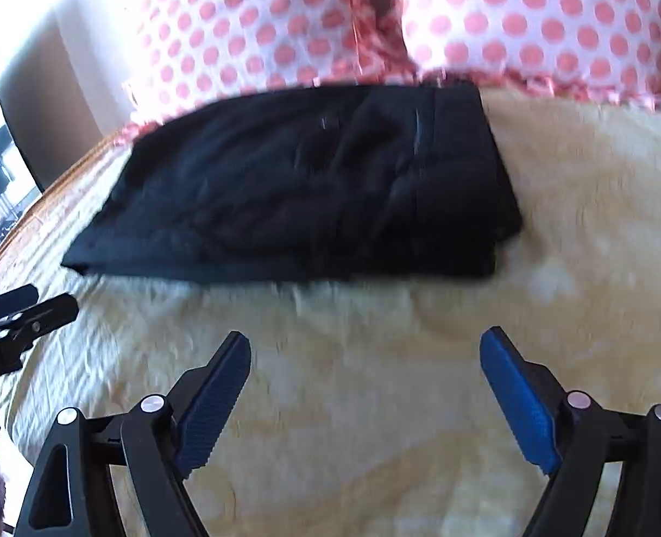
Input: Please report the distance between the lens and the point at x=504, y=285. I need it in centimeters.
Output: 14.6 centimeters.
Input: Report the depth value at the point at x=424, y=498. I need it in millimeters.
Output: 94 millimeters.
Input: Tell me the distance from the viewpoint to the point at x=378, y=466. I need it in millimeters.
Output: 107 millimeters.
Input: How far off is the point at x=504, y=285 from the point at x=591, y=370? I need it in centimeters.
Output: 6.1 centimeters.
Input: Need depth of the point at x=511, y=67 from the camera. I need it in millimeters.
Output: 298 millimeters.
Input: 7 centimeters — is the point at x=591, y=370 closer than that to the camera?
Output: No.
